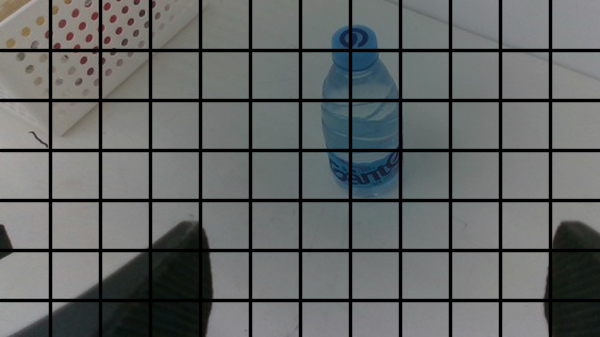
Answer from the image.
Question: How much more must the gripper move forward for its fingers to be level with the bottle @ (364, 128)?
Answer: 28.1 centimeters.

